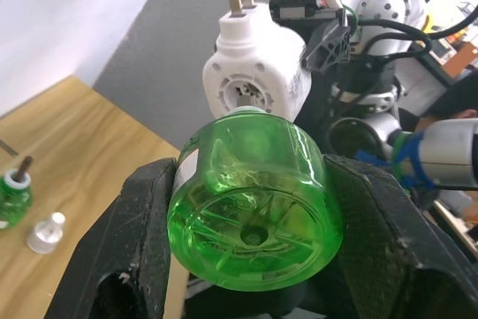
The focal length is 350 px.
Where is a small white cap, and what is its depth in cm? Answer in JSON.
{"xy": [47, 233], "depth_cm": 32.0}
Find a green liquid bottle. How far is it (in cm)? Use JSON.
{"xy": [254, 223], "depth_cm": 8.5}
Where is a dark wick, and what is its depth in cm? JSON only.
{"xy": [27, 161], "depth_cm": 30.1}
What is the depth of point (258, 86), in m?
0.179
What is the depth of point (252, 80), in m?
0.179
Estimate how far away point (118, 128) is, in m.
0.570
